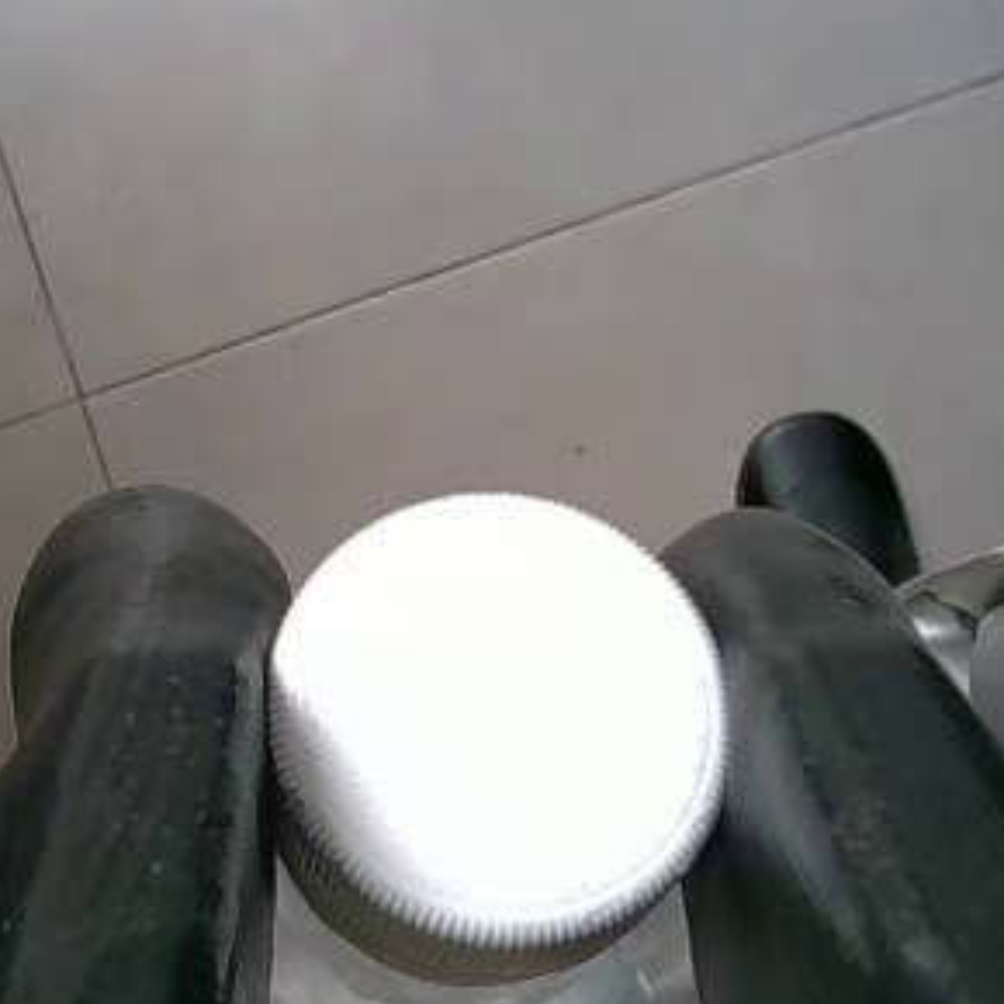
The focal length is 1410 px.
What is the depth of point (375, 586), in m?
0.085
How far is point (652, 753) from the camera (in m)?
0.079
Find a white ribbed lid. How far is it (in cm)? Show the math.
Position in the image: (493, 676)
Endpoints: (496, 496), (496, 971)
Apparent size = 971 − 496 = 475 px
True size ≈ 2.8 cm
Depth = focal length × true size / apparent size = 1410 × 2.8 / 475 = 8.3 cm
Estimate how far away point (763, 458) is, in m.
0.639
